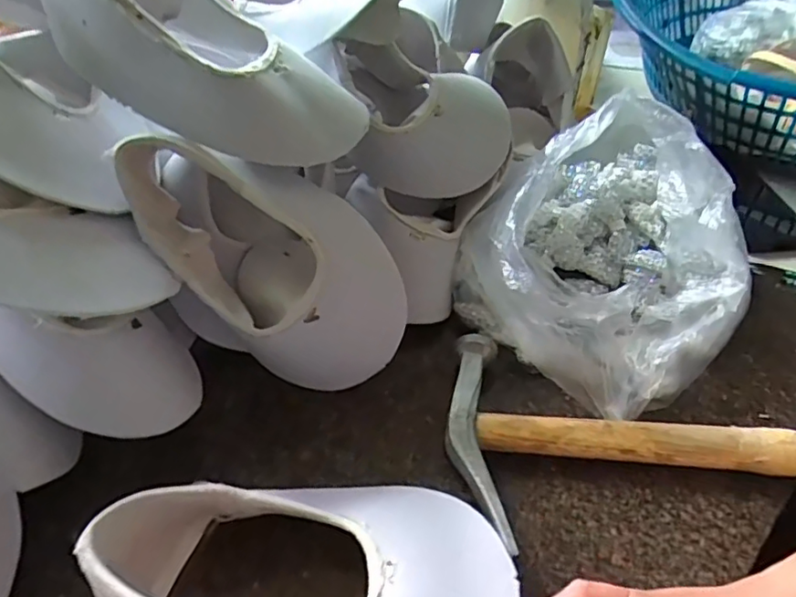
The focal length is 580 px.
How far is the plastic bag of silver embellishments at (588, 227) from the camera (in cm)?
43.0
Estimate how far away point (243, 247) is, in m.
0.329
